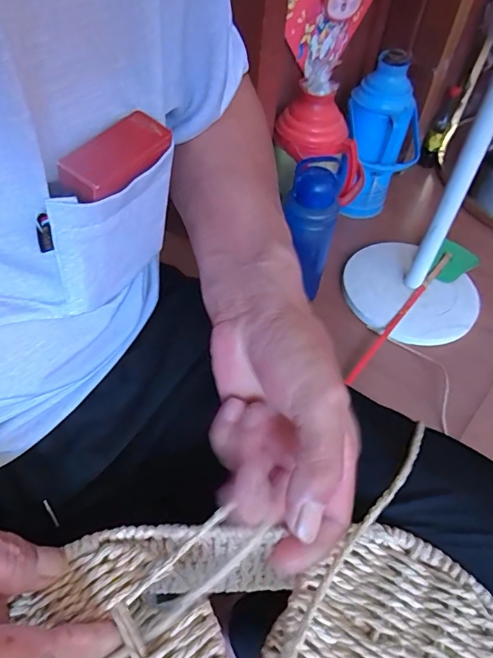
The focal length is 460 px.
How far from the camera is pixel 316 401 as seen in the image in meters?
0.23

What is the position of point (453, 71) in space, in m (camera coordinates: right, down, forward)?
(0.533, -0.661, 1.193)

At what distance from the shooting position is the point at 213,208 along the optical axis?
1.025 feet

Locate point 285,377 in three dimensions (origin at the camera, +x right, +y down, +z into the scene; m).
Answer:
(0.020, 0.025, 0.237)

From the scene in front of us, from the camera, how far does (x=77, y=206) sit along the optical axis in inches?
8.06

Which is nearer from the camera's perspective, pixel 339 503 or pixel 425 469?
pixel 339 503

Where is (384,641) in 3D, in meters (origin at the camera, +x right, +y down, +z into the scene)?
(0.071, 0.161, 0.240)

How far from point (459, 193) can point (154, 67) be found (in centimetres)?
76.8

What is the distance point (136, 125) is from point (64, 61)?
0.132ft

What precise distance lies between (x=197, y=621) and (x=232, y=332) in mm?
153

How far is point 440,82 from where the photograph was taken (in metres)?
1.16

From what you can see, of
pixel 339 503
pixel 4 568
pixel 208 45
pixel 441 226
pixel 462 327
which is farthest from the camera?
pixel 462 327

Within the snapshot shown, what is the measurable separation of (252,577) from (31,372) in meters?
0.20

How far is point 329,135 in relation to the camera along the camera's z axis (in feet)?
2.96

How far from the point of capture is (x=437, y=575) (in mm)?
264

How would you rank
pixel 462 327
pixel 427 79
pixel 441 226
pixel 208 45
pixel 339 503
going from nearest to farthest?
pixel 339 503 < pixel 208 45 < pixel 441 226 < pixel 462 327 < pixel 427 79

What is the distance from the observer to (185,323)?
38.3 centimetres

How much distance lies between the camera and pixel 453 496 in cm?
28.2

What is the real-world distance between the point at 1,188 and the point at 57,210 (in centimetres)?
2.3

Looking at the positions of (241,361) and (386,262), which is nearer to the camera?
(241,361)

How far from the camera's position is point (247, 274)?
0.28 metres

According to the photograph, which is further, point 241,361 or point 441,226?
point 441,226

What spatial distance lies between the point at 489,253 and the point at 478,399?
49.1 cm
